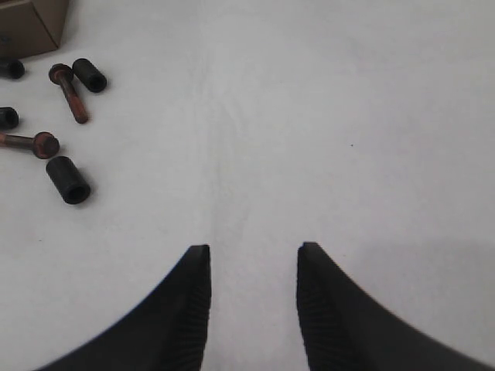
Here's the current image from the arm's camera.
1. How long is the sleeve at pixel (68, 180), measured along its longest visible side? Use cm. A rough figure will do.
4
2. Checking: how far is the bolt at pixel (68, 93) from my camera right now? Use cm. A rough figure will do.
32
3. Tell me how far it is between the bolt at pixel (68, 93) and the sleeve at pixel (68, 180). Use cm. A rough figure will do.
11
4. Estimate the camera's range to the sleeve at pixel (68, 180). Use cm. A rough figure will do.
25
